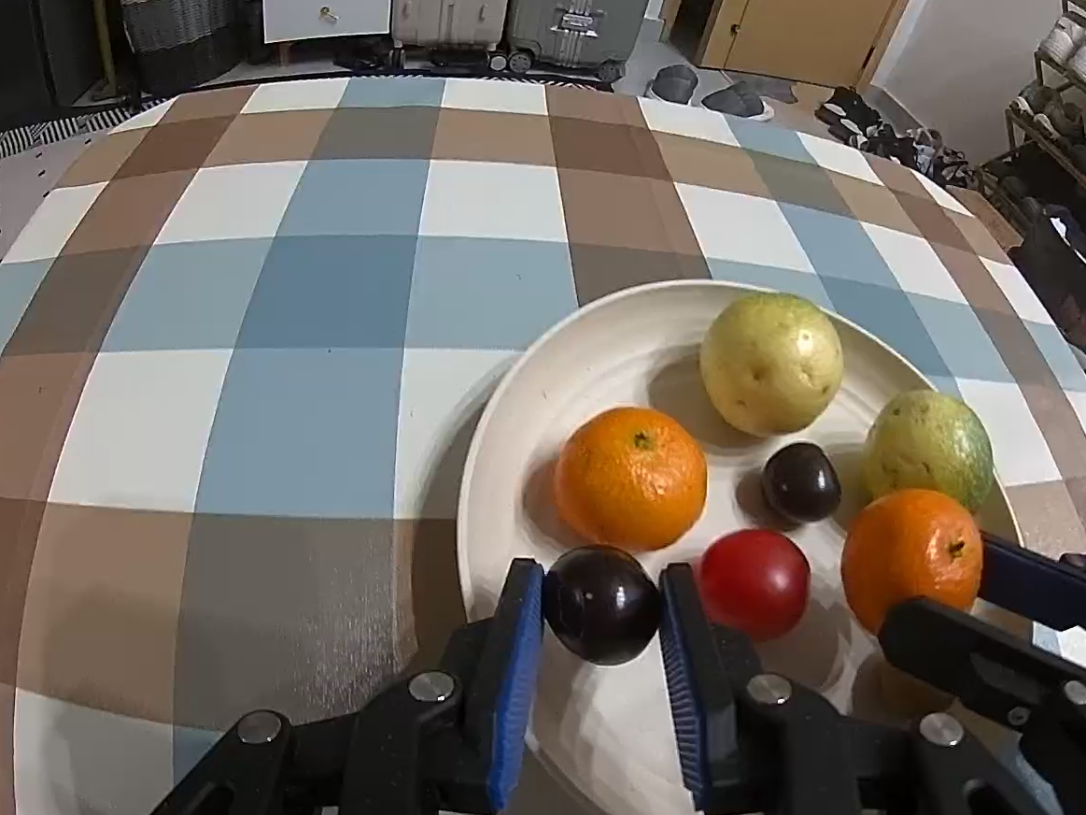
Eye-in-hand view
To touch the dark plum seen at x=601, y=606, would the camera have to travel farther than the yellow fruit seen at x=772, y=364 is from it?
No
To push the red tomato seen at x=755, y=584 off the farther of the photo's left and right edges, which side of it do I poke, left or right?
Right
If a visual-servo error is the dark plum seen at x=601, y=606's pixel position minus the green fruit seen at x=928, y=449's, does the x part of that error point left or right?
Left
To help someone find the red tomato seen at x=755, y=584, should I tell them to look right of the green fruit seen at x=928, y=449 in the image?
No
